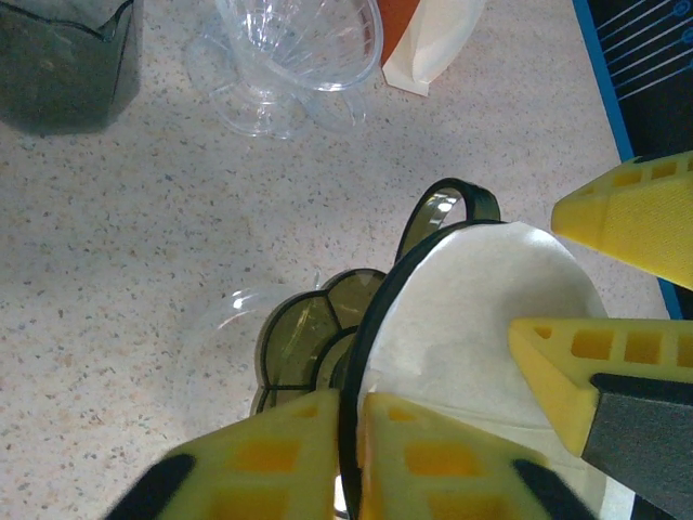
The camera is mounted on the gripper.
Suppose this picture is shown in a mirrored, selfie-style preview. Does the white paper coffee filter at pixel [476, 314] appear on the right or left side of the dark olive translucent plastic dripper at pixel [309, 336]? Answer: left
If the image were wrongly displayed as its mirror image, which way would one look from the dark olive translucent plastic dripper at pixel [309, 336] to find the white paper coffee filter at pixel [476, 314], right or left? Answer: left
